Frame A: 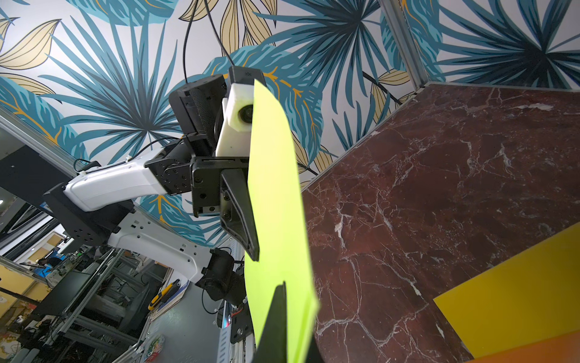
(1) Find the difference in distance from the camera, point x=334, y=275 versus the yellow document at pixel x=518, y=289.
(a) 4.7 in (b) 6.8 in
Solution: b
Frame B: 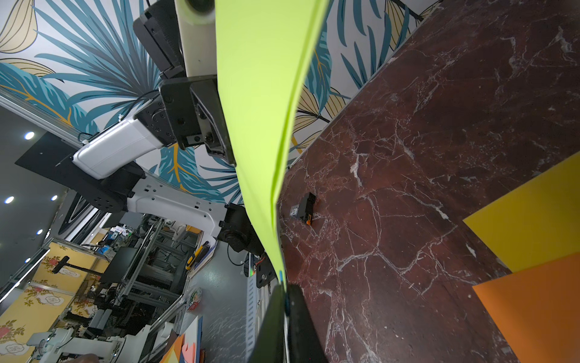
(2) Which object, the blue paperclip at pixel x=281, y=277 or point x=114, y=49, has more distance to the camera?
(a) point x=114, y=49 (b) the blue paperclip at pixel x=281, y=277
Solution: a
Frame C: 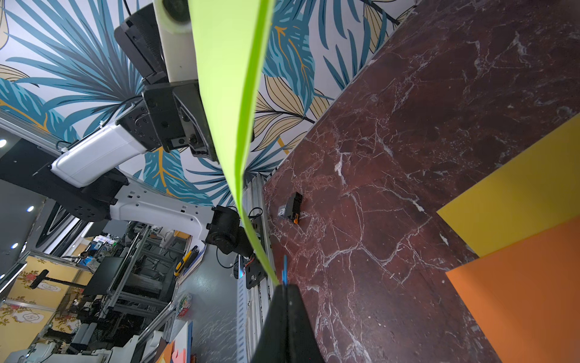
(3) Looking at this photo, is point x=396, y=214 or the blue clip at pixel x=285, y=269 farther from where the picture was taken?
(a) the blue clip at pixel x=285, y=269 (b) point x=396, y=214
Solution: a
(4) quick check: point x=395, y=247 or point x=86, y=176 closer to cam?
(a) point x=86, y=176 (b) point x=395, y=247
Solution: b
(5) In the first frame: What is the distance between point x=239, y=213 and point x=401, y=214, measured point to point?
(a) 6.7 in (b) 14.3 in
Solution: b
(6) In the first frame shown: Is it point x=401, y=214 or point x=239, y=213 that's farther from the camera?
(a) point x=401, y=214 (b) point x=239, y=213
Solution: a
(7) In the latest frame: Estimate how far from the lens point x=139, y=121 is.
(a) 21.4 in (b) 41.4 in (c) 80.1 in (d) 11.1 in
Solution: d
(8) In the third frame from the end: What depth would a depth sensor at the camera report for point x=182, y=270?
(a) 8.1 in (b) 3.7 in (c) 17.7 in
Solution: c
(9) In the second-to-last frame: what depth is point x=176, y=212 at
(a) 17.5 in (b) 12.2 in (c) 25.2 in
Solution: a
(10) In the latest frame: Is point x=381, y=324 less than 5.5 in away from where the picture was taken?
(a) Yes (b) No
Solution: b
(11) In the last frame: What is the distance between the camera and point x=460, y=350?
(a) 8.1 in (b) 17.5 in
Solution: a
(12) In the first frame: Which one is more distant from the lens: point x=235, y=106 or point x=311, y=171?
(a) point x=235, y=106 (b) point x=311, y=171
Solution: b
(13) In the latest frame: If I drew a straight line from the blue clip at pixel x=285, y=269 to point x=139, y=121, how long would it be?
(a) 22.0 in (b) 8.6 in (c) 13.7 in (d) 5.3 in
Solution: c
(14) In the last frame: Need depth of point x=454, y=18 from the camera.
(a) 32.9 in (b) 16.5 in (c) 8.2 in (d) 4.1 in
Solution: b
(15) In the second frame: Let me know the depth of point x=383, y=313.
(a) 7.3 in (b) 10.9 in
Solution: b
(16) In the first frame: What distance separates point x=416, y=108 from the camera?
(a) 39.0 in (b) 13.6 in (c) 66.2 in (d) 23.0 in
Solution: d
